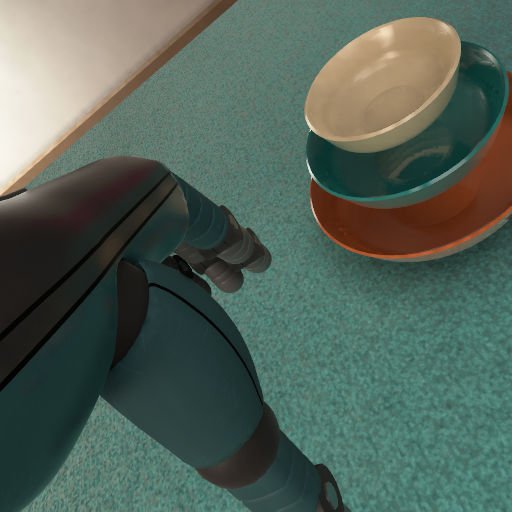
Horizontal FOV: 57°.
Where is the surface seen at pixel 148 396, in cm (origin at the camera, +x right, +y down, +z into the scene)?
(-2.0, 2.7, 9.0)

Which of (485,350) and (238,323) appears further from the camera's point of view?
(238,323)

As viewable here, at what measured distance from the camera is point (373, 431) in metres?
0.341

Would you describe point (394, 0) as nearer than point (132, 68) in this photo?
Yes

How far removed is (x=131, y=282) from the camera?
0.292 feet

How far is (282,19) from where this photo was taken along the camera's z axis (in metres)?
0.720

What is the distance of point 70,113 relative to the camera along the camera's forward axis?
2.797 metres

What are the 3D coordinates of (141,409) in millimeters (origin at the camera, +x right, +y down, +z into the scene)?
(-22, 30, 91)

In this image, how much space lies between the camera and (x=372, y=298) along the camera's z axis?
395mm

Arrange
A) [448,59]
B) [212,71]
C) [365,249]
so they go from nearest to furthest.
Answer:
[448,59] < [365,249] < [212,71]

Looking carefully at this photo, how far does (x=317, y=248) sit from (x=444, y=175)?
0.569 feet

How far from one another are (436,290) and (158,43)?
268.9cm

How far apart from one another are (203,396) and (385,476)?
0.278 metres

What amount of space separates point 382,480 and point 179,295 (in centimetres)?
29.0

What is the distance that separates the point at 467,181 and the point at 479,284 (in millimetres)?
93

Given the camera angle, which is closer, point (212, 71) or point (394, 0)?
point (394, 0)

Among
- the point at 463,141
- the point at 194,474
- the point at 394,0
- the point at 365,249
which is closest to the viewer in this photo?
the point at 463,141

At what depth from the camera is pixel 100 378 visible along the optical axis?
7.7 centimetres

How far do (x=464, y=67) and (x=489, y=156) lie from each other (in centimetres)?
7.7

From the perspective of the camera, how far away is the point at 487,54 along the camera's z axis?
1.079 ft

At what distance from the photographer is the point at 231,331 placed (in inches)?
3.96

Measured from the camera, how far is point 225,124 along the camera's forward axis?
2.172 ft

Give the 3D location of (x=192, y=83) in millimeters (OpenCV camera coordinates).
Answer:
(-105, -287, 784)
